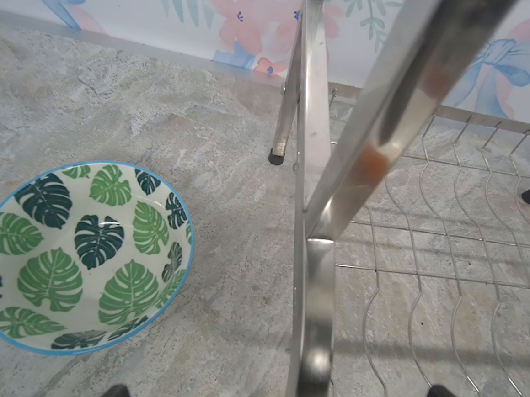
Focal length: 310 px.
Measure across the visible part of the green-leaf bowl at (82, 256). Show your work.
True size ≈ 12.0 cm
Edges: (36, 178), (126, 338)
Apparent size = √((126 - 36)² + (338 - 178)²) = 184 px
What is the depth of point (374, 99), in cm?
7.0
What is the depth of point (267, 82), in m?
0.38
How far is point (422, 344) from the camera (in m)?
0.26
